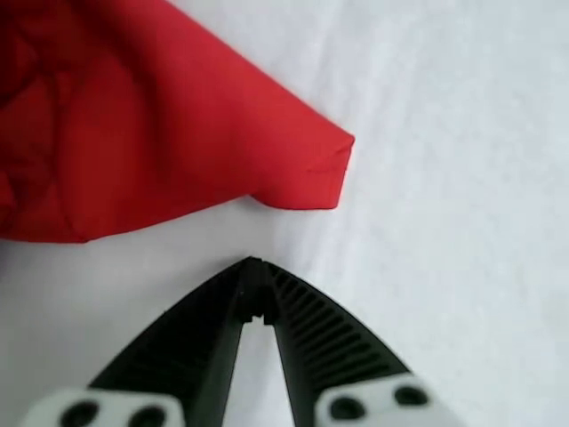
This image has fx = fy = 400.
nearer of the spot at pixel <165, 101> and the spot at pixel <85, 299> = spot at pixel <165, 101>
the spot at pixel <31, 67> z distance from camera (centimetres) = 11.7
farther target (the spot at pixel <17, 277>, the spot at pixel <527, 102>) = spot at pixel <17, 277>
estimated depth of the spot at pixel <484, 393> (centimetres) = 13.4
